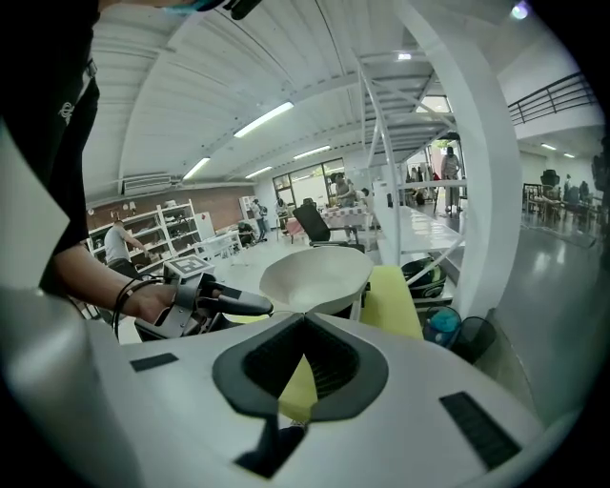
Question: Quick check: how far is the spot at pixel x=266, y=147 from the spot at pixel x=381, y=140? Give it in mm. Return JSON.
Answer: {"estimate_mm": 3890}

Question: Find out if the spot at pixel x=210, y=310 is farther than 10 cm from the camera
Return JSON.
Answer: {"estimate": true}

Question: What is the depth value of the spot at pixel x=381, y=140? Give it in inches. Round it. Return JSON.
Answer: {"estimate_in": 39}

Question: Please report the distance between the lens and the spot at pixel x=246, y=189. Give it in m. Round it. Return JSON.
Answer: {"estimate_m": 5.50}

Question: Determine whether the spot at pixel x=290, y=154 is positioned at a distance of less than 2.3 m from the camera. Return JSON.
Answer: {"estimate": false}

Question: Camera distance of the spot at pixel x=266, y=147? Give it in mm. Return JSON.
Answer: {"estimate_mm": 3804}

